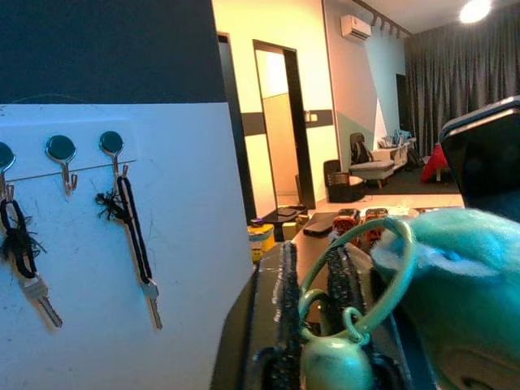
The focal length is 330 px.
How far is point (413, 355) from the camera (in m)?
0.07
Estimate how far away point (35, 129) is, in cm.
24.5
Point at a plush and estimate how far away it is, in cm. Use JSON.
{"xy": [461, 301], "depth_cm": 6.9}
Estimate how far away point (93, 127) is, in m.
0.28
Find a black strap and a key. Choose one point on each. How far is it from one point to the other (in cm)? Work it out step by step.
Black strap: at (19, 244), depth ≈ 22.8 cm
Key: at (35, 288), depth ≈ 23.7 cm
Gap in the image plane ≈ 3.4 cm
Depth gap = 23.7 - 22.8 = 0.9 cm
Distance = √(gap in the image plane² + depth gap²) = √(3.4² + 0.9²) = 3.5 cm
